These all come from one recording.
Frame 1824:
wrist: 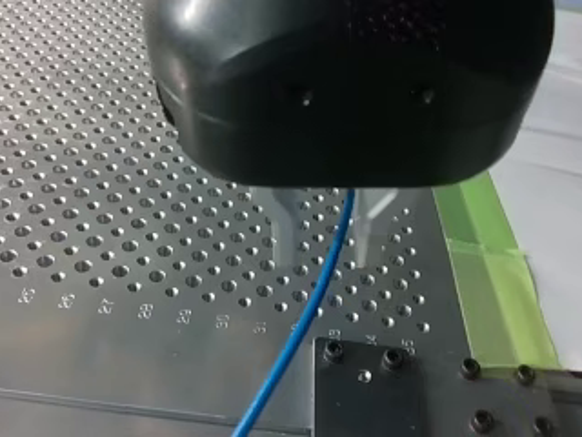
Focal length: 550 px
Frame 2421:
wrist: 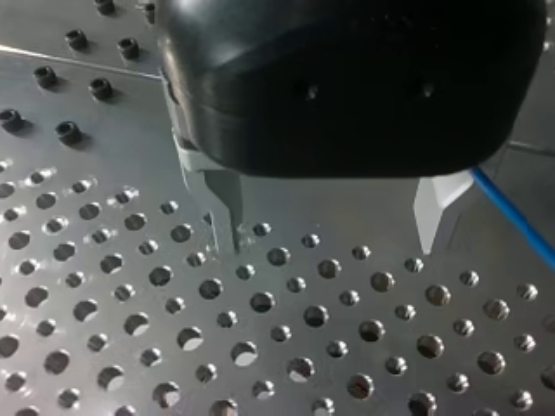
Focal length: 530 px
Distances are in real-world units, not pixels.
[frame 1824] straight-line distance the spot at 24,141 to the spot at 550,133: 439 millimetres
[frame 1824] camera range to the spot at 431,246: 359 millimetres
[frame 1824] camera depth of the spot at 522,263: 361 millimetres
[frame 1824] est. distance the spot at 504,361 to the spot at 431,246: 88 millimetres
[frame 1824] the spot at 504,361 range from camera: 296 millimetres
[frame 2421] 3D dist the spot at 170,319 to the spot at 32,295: 53 millimetres
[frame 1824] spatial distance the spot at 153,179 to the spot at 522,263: 248 millimetres
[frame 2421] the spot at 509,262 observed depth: 193 millimetres
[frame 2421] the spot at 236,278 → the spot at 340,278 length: 38 millimetres
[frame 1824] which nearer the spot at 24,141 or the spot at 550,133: the spot at 24,141
